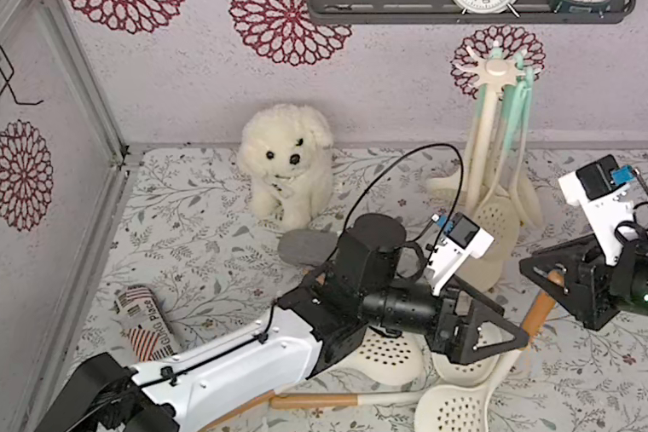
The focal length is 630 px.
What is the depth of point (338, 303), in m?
0.669
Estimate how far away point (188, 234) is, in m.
1.111
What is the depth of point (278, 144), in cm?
98.1
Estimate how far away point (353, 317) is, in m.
0.661
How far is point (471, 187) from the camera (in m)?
0.918
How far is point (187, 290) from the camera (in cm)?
103.3
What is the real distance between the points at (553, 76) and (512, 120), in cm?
44.9
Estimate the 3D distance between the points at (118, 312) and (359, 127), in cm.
55.8
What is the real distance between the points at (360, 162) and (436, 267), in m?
0.538
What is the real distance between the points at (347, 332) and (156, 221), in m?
0.621
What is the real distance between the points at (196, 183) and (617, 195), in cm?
84.5
